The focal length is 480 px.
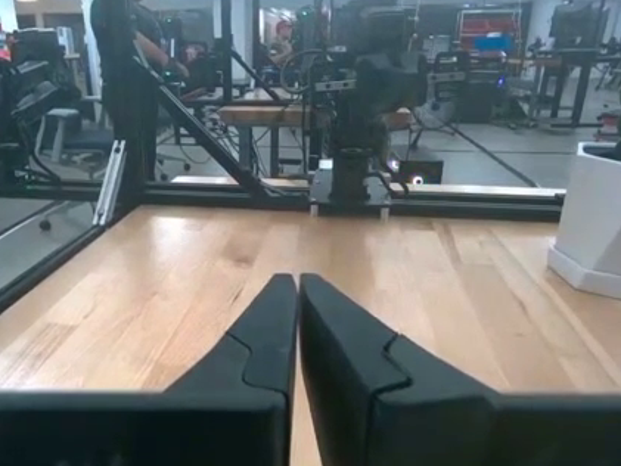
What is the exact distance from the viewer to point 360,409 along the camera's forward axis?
0.222 ft

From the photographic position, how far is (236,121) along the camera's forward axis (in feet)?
6.888

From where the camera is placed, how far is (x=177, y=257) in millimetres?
587

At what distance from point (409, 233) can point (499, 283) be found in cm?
16.1

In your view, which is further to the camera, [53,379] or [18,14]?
[18,14]

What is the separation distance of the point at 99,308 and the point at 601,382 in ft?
1.456

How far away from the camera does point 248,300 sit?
1.624ft

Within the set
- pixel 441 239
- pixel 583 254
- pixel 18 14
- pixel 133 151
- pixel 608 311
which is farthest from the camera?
pixel 18 14

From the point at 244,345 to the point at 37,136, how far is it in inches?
36.03

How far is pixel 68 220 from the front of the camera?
2.380 ft

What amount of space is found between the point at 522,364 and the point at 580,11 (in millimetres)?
4898

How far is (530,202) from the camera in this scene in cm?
78.4

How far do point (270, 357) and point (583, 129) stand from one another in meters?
5.136

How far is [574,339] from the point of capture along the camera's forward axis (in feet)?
1.502

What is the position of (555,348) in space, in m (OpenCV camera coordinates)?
(0.209, 0.100, 0.444)

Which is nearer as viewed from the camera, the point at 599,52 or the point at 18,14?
the point at 18,14

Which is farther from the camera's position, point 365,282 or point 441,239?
point 441,239

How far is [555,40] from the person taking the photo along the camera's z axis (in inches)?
174.23

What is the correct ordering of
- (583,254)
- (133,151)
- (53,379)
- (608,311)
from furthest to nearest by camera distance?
(133,151) > (583,254) > (608,311) > (53,379)

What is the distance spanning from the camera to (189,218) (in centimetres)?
72.4

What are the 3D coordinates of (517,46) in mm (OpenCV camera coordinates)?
(1797, -1646, 4440)

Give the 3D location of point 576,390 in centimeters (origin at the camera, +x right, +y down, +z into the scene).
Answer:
(20.0, 11.9, 39.2)

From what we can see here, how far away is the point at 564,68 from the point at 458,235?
451.1cm
